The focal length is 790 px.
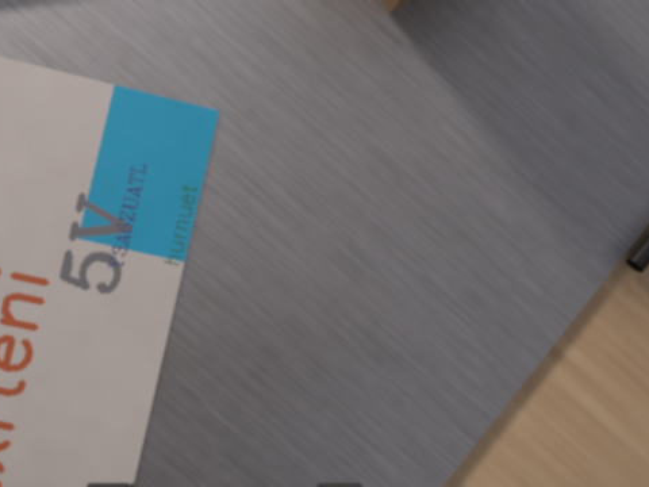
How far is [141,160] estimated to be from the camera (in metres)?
0.168

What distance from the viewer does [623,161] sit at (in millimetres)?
186

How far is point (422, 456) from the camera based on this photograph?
0.577 feet

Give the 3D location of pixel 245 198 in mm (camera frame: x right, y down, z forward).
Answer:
(-17, -10, 171)

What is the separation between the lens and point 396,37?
17.8cm

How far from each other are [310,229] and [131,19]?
0.059 metres

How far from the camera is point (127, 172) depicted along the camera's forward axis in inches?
6.58

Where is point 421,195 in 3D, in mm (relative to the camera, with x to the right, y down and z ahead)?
(22, -11, 178)

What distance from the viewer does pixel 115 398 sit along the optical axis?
16.5 centimetres

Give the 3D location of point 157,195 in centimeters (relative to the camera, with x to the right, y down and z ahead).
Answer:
(-3.6, -1.0, 16.8)

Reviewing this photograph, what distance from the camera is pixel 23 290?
0.535ft

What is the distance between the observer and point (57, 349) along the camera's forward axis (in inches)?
6.45

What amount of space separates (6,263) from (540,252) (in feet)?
0.383

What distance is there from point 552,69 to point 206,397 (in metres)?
0.107

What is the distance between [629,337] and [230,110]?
106 mm

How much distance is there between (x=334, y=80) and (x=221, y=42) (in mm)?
26

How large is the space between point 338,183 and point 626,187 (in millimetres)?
68

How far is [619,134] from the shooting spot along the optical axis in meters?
0.186
